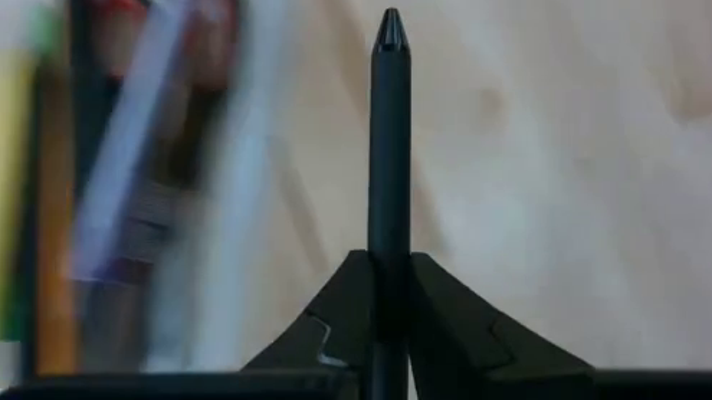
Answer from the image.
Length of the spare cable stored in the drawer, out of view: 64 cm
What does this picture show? It shows a wrist-camera view of a gripper grasping a thin, pointed object over a light surface, with blurred items off to the left.
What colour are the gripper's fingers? Black
Can you tell how far the point near (x=389, y=236) is from the camera (centimetres)? Return JSON. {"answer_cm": 10.0}
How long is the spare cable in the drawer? The spare cable in the drawer is 64 cm long.
The point near (x=389, y=131) or point (x=701, y=137): which one is farther away from the camera? Return JSON. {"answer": "point (x=701, y=137)"}
Find the depth of point (x=107, y=112). I need it in centimetres. Return JSON. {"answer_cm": 17.7}
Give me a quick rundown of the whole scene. A gripper holds a slim, pointed, pen-like object upright in the middle of the view. Behind it is a pale surface that looks like wood, out of focus. On the left there's a blurry cluster of long, colorful items.
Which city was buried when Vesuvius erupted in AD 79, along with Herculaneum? Pompeii was buried along with Herculaneum in that eruption.
